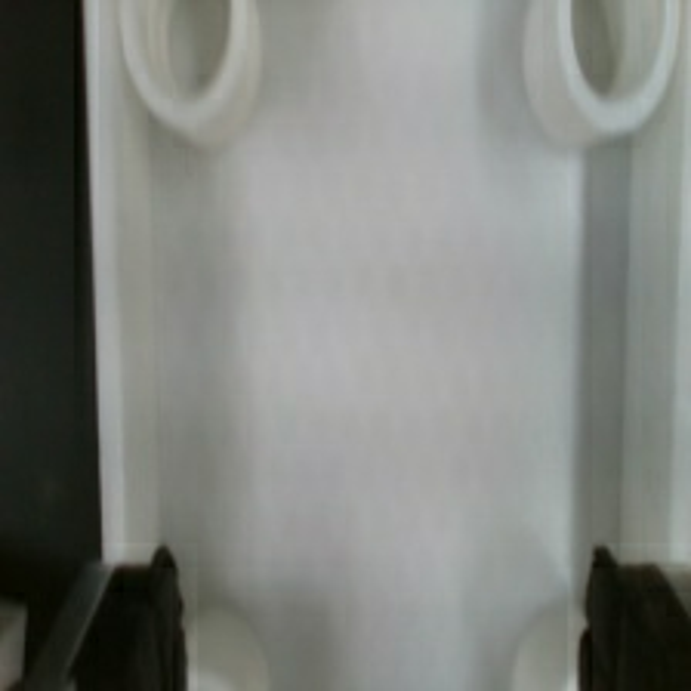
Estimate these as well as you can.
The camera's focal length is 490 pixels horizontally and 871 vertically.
(1) Straight-line distance, pixel (331, 78) to pixel (448, 442) in millimetres?
Solution: 77
(2) distance camera the panel near (371, 340)
Report lengths in millimetres.
Solution: 160
(3) How far into the scene is pixel (581, 313), counting from the camera in millimetres?
Solution: 160
(4) Could you check which is nearer to the camera, pixel (667, 149) or pixel (498, 433)?
Solution: pixel (667, 149)
(5) What's the distance from my viewpoint to pixel (448, 442) in millimetres?
Solution: 163
(6) Compute the depth of pixel (331, 78) in camera coordinates. Report lengths in millimetres.
Solution: 155
